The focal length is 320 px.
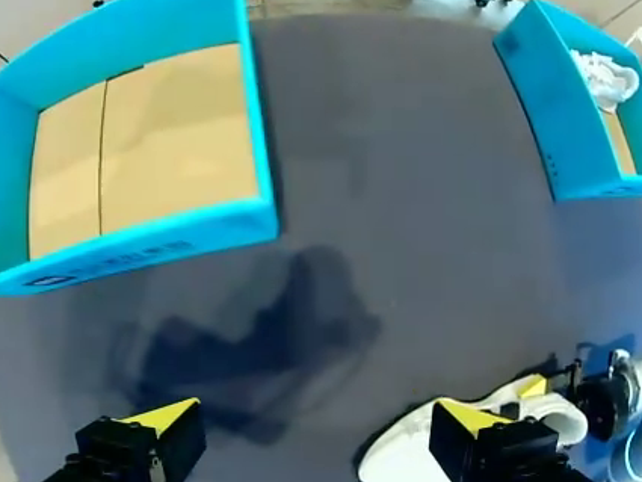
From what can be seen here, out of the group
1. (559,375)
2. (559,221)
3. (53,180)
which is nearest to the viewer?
(559,375)

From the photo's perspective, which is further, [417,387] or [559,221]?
[559,221]

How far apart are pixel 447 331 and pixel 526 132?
33.2 cm

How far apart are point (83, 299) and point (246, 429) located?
0.857 ft

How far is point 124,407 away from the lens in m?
0.303

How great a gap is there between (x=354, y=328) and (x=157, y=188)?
0.281m

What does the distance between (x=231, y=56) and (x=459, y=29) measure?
0.371 m

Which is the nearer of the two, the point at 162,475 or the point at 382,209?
the point at 162,475

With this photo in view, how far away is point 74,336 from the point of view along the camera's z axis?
309 mm

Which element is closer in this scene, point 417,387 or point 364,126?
point 417,387

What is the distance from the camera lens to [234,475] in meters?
0.305

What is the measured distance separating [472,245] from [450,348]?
0.130 metres

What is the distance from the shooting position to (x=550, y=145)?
0.374 m

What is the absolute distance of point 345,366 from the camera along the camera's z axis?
33.6 centimetres

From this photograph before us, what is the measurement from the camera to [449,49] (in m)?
0.409

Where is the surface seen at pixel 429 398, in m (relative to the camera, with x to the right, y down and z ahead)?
(0.134, 0.187, 0.339)

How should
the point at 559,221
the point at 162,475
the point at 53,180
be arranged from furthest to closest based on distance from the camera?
the point at 559,221 > the point at 53,180 > the point at 162,475

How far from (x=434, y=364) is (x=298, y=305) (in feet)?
0.584

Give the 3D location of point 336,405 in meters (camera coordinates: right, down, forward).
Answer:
(0.018, 0.186, 0.329)

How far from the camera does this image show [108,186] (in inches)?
13.23

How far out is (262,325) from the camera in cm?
33.4

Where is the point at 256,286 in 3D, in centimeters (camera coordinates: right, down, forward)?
(-7.0, 4.8, 33.9)

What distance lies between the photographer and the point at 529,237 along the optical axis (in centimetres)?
37.9
